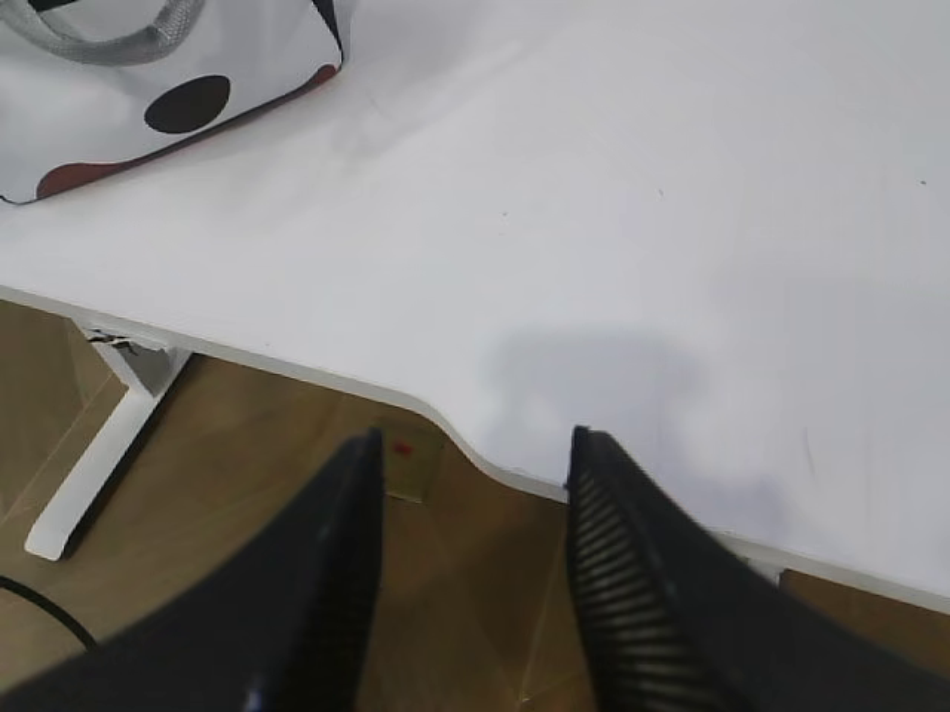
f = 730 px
<question>can u tell if the lunch bag at (165, 91) is left or right of gripper
Format: JSON</question>
<answer>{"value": "left"}</answer>
<question>After a 0.5 meters push forward along its pointing axis, is the end effector still shy of the lunch bag at (165, 91)? Format: JSON</question>
<answer>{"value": false}</answer>
<question>Which direction along the image's vertical axis must the gripper shift to point at the lunch bag at (165, 91)? Format: JSON</question>
<answer>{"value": "up"}</answer>
